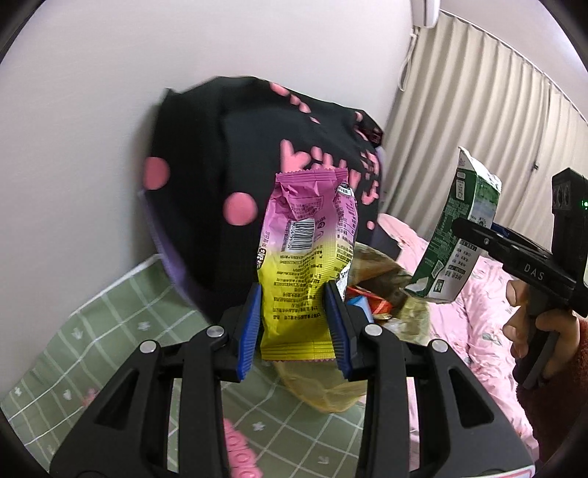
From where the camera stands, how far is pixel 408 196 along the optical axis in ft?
5.85

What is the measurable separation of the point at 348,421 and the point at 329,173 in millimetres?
317

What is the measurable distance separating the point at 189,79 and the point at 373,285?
40.5 centimetres

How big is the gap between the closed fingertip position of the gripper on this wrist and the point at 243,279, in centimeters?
14.2

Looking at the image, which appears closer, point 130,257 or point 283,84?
point 130,257

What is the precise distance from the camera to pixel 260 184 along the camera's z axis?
0.805 feet

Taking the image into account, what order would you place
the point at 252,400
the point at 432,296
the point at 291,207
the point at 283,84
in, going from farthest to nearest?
the point at 283,84
the point at 252,400
the point at 432,296
the point at 291,207

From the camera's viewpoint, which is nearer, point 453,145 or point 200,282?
point 200,282

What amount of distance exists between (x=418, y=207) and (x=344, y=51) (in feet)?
5.42

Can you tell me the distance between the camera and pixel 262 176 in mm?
248

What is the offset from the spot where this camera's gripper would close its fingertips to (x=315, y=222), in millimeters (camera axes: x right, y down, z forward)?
(15, -43, 9)

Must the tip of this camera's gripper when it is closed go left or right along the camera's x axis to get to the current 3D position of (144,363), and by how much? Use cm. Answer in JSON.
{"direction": "left", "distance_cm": 5.0}

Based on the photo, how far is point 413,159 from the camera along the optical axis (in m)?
1.65

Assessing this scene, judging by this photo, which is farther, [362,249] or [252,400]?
[362,249]

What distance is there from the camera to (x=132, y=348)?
0.628ft

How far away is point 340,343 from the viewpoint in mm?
78

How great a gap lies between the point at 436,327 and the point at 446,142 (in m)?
1.53

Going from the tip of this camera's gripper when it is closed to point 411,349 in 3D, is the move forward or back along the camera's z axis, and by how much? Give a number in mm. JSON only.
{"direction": "back", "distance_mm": 60}

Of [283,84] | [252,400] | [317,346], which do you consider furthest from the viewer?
[283,84]

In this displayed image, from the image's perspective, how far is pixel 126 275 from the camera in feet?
0.74

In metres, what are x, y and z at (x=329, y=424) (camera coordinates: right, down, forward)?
(0.051, 0.254, 0.222)

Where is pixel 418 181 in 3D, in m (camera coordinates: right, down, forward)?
(1.099, -0.474, 1.695)

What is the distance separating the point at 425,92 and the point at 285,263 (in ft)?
6.82

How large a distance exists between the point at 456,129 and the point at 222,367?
2.13m

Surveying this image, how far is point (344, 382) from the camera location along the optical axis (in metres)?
0.22

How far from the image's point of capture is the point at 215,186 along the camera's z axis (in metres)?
0.21

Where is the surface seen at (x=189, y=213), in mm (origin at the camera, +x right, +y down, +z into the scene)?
(-108, -23, 221)
